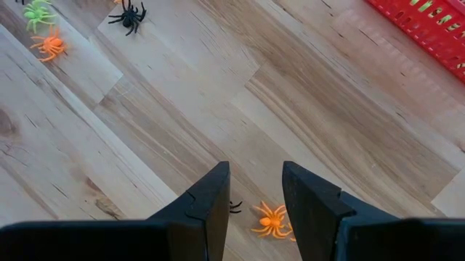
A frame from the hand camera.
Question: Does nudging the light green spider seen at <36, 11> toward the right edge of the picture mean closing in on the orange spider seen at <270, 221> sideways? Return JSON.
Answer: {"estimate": "yes"}

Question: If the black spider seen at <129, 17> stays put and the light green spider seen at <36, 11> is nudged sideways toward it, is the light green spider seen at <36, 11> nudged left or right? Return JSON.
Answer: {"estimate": "right"}

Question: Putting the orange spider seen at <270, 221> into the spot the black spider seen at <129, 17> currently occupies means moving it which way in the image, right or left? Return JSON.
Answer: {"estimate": "left"}

